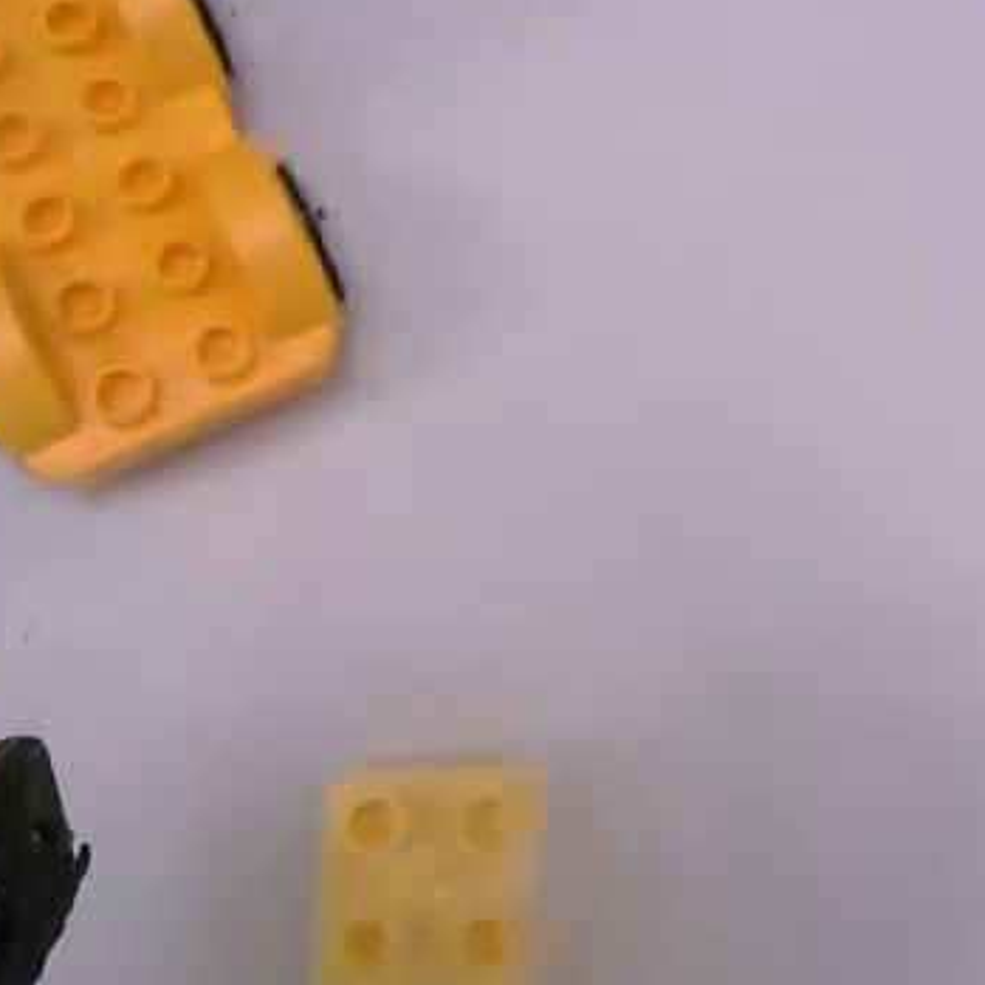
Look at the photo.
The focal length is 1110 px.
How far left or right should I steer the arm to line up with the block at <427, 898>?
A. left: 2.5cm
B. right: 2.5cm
A.

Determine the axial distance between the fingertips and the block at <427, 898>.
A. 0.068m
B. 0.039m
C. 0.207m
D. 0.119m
B.

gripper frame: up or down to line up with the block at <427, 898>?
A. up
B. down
B.

